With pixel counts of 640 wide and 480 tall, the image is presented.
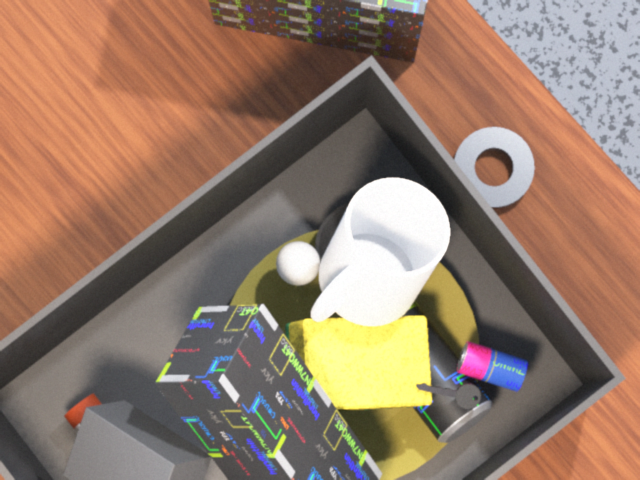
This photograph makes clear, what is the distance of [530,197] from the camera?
1931 millimetres

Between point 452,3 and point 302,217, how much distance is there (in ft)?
0.715

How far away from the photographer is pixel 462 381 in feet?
6.060

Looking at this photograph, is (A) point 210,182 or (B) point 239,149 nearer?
(A) point 210,182

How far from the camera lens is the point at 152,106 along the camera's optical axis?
193.9 cm

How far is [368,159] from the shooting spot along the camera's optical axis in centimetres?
193.1

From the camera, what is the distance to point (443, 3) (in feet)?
6.382

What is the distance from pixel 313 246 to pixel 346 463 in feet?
0.712

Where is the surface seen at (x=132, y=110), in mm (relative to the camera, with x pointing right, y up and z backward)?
(-155, 107, -1939)

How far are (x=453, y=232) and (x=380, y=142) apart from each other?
0.314 ft

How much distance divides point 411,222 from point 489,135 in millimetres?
169

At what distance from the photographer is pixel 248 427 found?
168.2 cm

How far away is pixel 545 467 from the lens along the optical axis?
6.273 ft

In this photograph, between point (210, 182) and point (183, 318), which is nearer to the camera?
point (210, 182)

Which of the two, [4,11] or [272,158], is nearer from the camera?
[272,158]

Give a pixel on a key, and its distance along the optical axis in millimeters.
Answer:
(459, 394), 1815 millimeters

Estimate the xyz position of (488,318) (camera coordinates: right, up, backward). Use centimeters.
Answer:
(13.8, -6.4, -192.0)

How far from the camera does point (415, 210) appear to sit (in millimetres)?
1762
